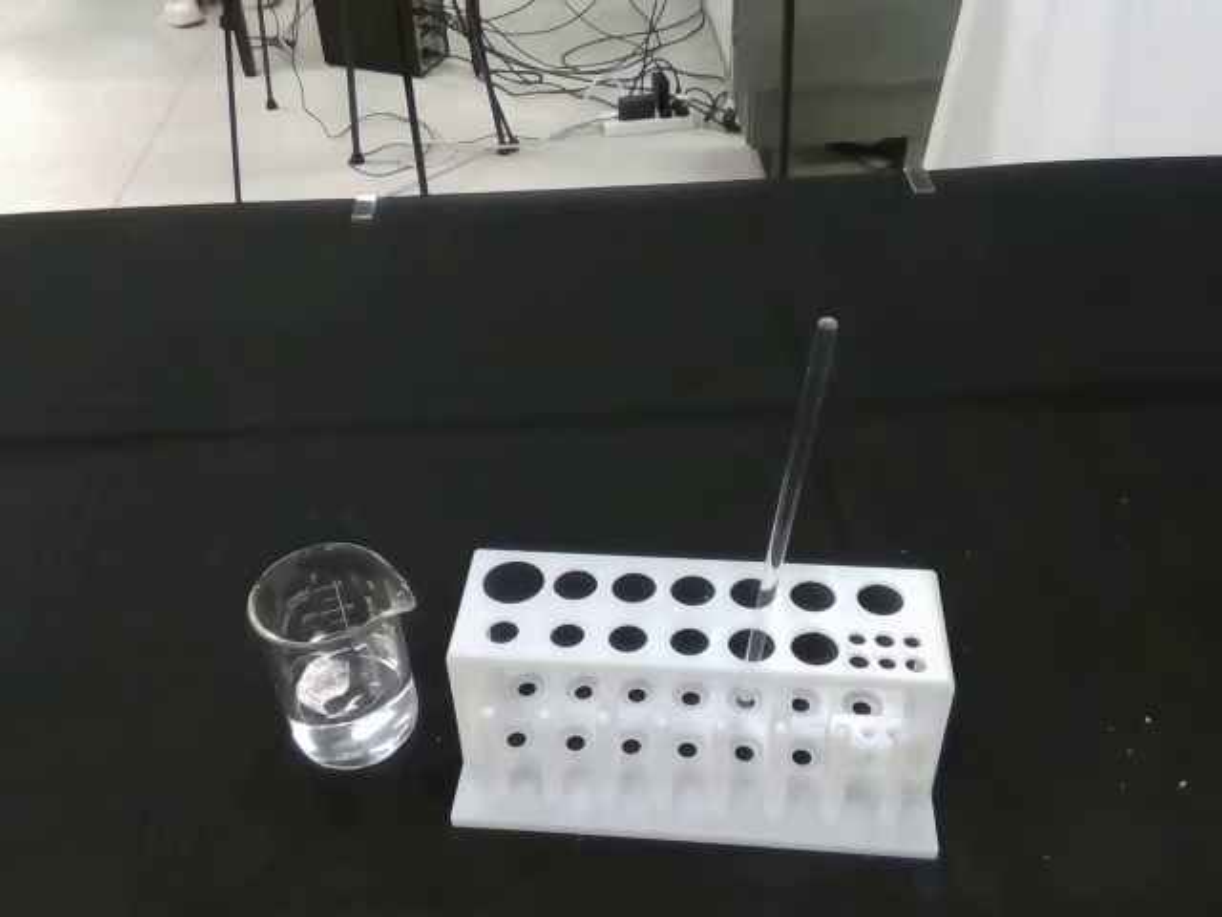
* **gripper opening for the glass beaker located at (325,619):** 6.2 cm.
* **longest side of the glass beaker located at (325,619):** 11.5 cm.
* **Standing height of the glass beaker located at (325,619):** 10.1 cm.
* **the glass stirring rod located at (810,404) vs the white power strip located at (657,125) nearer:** The glass stirring rod.
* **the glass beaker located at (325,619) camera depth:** 60.5 cm.
